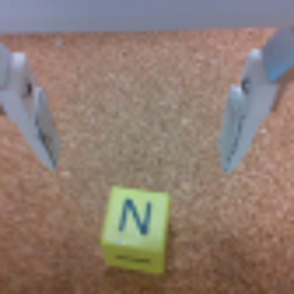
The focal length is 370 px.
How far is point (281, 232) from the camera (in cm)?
23.1
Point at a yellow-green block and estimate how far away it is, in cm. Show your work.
Pixel: (134, 232)
Endpoints: (107, 225), (166, 234)
Apparent size = √((166 − 107)² + (234 − 225)²) = 60 px
Actual size ≈ 3.2 cm
Depth = focal length × actual size / apparent size = 370 × 3.2 / 60 = 19.7 cm
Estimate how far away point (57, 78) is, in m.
0.315
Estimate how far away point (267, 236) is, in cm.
23.0
